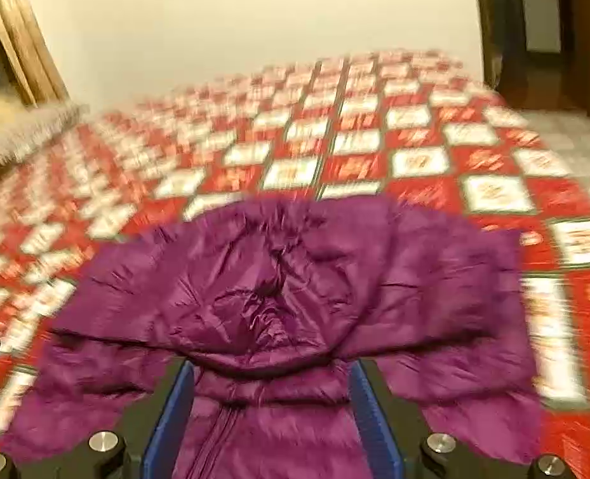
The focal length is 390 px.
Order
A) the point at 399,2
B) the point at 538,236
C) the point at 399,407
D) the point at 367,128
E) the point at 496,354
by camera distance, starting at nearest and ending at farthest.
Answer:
the point at 399,407 < the point at 496,354 < the point at 538,236 < the point at 367,128 < the point at 399,2

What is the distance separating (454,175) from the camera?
44.5cm

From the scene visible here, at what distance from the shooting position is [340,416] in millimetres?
238

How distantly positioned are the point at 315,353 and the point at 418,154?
0.342 meters

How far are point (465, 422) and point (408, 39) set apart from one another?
6.950ft

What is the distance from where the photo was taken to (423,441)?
7.4 centimetres

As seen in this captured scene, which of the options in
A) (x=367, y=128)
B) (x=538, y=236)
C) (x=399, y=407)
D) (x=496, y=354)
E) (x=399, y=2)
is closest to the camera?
(x=399, y=407)

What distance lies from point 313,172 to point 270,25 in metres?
1.721

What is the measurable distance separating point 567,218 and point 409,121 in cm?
32.6

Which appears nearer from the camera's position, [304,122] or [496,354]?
[496,354]

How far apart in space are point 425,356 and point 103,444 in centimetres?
22.6

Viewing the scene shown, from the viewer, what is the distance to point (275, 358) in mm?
263

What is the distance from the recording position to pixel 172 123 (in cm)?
88.9

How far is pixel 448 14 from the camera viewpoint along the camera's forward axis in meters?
1.751

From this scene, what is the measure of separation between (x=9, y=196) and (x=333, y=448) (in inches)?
38.24

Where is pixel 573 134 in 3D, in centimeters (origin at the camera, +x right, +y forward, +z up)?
(160.2, 177.5, 63.0)

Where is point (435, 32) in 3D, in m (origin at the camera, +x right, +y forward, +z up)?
(0.778, 1.826, 1.139)

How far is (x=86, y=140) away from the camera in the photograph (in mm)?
983

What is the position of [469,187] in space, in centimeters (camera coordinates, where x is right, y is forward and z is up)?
(20.1, 42.0, 6.3)

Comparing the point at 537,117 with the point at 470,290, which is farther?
the point at 537,117

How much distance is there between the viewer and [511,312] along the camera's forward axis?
9.96 inches

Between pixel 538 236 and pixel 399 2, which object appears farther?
pixel 399 2

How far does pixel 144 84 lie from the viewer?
204.6cm
